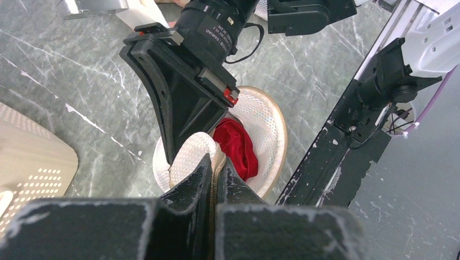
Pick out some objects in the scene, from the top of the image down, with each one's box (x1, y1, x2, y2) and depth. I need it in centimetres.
1. beige plastic laundry basket: [0, 103, 78, 238]; 30.5 cm
2. red cloth: [213, 118, 258, 181]; 35.7 cm

